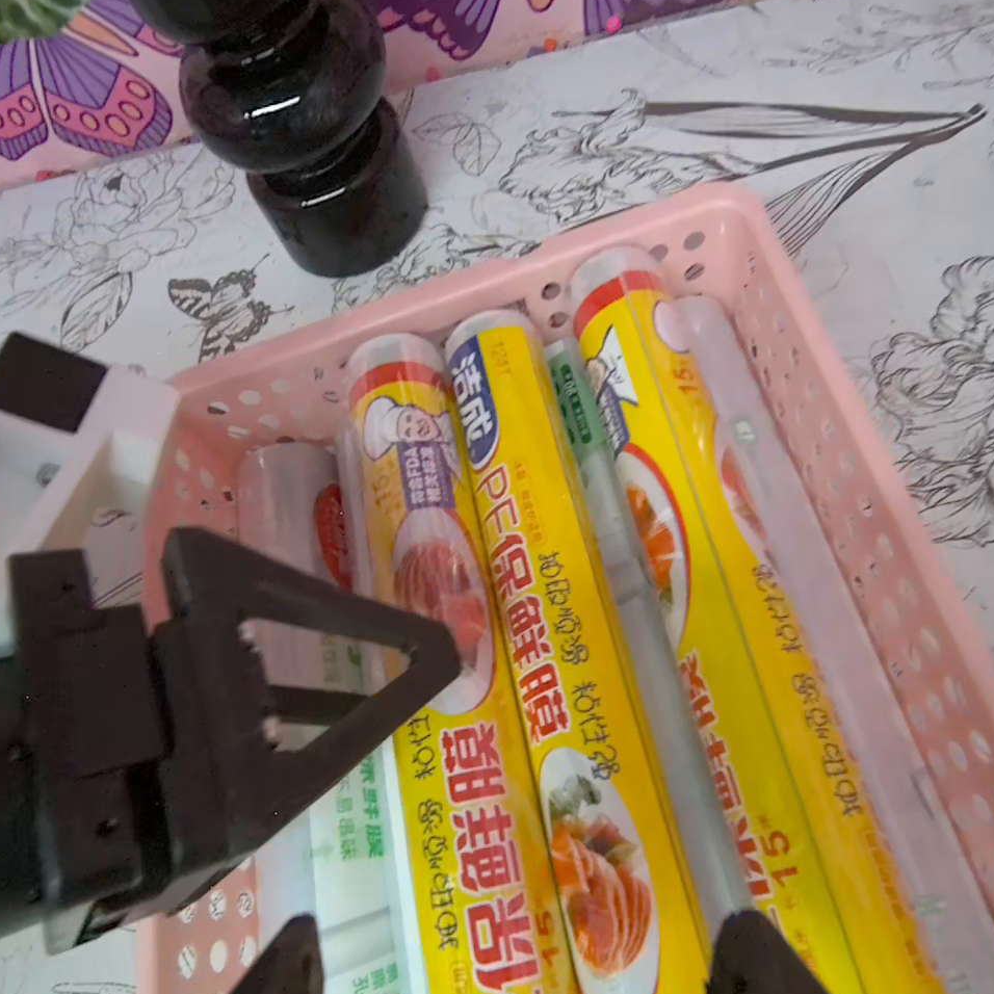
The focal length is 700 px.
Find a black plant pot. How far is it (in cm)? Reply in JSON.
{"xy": [321, 139], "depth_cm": 33.5}
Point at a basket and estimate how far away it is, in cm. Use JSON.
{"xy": [935, 616], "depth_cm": 20.0}
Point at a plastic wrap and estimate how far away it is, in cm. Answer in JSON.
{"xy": [546, 721], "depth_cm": 21.3}
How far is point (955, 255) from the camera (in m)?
0.331
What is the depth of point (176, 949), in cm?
21.4
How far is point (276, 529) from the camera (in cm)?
29.5
